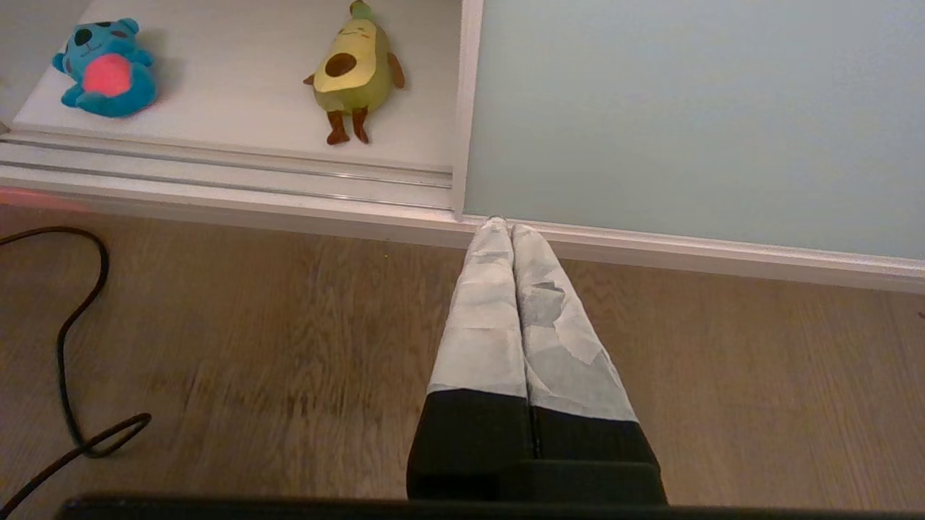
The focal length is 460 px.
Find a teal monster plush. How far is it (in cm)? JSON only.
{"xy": [104, 69], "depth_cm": 71.8}
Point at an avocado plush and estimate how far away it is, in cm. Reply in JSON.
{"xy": [353, 69], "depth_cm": 72.7}
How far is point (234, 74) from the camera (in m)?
0.82
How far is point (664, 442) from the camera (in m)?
0.70
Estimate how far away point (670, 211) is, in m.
0.74
